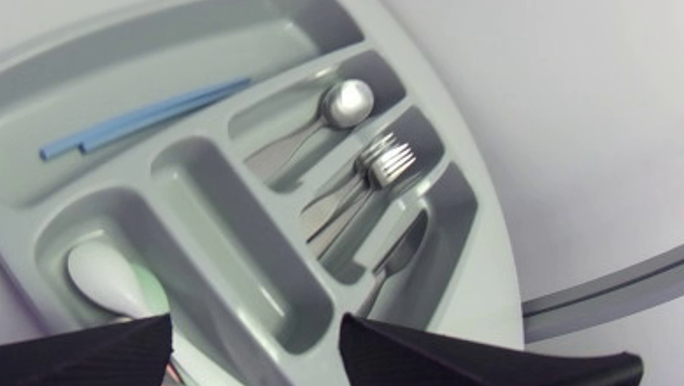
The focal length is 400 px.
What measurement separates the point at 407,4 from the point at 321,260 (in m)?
0.555

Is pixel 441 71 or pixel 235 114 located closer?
pixel 235 114

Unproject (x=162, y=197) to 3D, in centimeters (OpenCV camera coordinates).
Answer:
(-8.0, 0.1, 16.6)

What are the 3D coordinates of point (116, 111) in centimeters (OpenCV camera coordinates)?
(-13.2, -5.2, 20.7)

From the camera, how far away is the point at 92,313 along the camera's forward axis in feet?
0.505

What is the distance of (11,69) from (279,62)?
0.776 feet

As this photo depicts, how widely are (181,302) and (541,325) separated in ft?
1.783

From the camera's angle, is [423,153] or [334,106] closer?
[334,106]

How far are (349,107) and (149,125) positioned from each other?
0.620 feet

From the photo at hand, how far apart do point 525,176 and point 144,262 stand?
70.1 centimetres

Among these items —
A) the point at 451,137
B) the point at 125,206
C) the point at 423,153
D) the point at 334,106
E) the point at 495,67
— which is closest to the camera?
the point at 125,206

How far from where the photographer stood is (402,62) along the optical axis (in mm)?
564

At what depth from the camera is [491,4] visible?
591mm

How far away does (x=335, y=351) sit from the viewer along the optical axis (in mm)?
201

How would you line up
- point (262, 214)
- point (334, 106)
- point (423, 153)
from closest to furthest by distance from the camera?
1. point (262, 214)
2. point (334, 106)
3. point (423, 153)

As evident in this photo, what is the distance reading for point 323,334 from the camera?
7.90 inches

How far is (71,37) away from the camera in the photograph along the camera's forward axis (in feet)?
0.524

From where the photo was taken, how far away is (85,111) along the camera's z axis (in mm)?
191

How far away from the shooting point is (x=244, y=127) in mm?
272

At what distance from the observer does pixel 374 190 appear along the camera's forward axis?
35.3cm

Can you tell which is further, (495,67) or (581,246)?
(581,246)

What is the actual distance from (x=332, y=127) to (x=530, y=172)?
509 mm

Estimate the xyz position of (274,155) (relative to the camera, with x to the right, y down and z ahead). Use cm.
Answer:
(-4.8, -2.7, 28.4)
